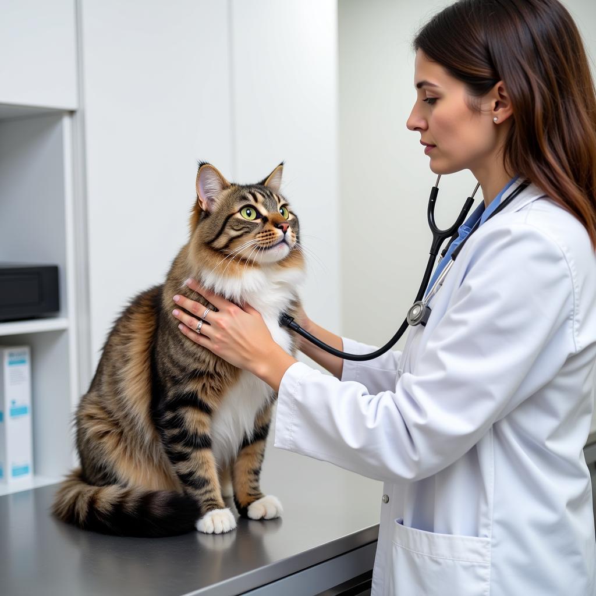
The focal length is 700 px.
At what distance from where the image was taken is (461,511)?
1085 mm

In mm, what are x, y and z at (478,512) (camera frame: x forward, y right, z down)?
(1073, 276, 328)

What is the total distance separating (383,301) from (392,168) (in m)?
0.66

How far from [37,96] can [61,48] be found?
0.47 feet

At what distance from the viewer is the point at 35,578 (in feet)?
3.92

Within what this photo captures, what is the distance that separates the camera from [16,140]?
1.88 meters

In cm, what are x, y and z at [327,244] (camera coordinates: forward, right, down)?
(247, 11, -19)

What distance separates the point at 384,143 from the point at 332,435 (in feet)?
8.32

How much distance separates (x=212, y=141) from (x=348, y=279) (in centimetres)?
167

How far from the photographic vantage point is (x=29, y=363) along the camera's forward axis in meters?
1.87

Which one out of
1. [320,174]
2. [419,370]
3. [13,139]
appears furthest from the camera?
[320,174]

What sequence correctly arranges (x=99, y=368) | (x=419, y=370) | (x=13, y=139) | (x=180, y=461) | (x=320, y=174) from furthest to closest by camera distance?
1. (x=320, y=174)
2. (x=13, y=139)
3. (x=99, y=368)
4. (x=180, y=461)
5. (x=419, y=370)

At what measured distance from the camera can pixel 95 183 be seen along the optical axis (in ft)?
5.91

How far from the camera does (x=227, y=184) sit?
1397 millimetres

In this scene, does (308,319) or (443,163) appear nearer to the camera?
(443,163)

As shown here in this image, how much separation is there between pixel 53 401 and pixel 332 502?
0.79 metres

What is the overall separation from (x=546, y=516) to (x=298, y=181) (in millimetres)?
1534

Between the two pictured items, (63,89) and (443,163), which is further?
(63,89)

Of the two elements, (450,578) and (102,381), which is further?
(102,381)

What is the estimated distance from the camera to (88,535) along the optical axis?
1379 mm

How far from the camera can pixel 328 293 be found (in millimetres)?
2477

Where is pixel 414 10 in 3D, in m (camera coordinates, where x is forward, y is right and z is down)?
(3.23, 0.54, -1.32)

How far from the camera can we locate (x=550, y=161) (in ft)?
3.50
